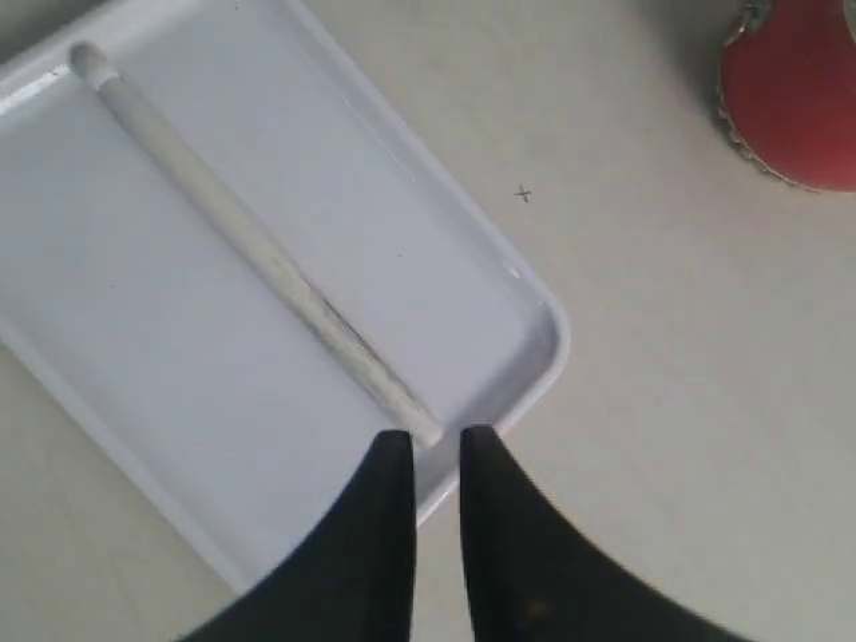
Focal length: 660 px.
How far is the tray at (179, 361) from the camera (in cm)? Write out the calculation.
Actual span ~ 26.6 cm
Edges: (42, 44), (436, 502)
Span in pixels = sqrt((436 - 42)**2 + (502 - 44)**2) = 604 px
Distance from the camera = focal length * actual span / span in pixels = 660 * 26.6 / 604 = 29.1 cm
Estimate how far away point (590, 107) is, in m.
0.36
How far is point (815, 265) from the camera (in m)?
0.38
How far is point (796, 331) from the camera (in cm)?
36.7
